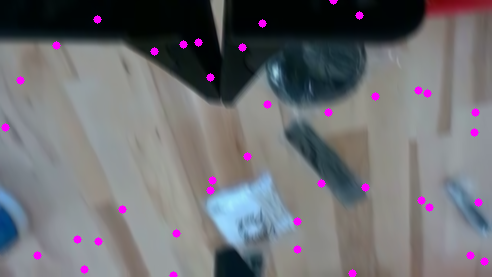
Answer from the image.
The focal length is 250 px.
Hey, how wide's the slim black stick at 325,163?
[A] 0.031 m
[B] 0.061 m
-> A
